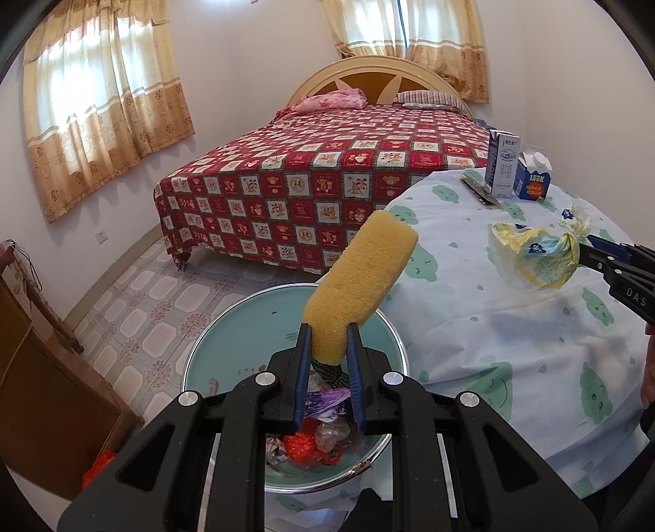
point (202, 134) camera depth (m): 2.1
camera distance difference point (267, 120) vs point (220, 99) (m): 0.5
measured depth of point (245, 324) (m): 0.3
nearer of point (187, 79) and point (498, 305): point (498, 305)
